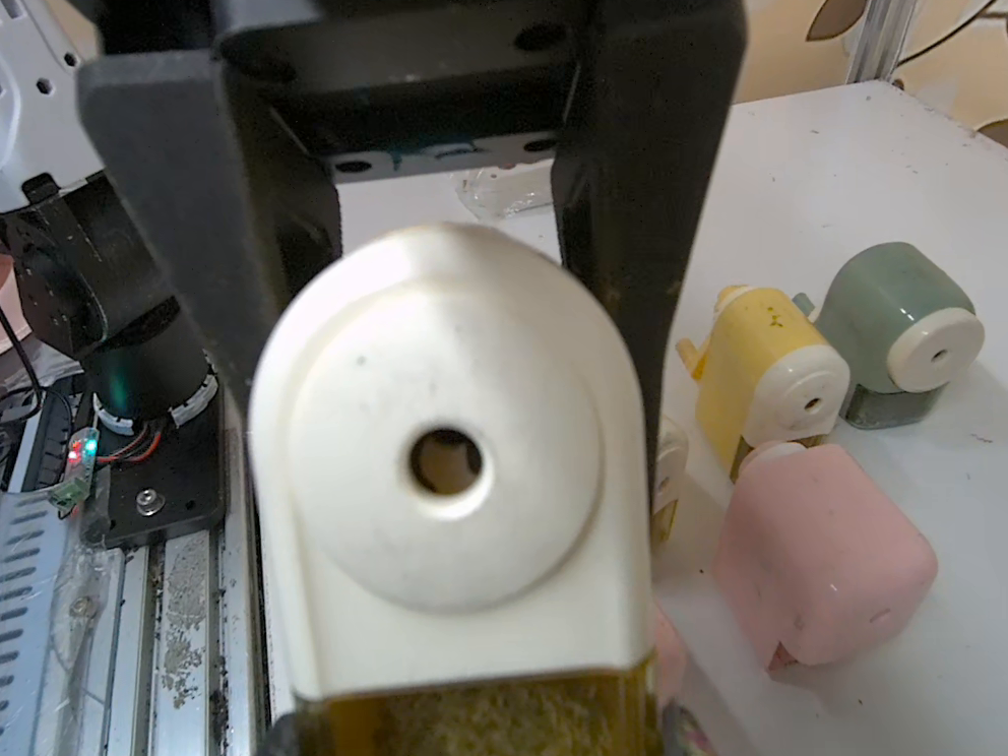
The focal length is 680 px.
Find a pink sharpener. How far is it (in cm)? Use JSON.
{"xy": [823, 567], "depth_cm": 25.5}
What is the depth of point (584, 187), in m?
0.109
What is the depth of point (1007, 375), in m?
0.427
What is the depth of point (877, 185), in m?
0.594
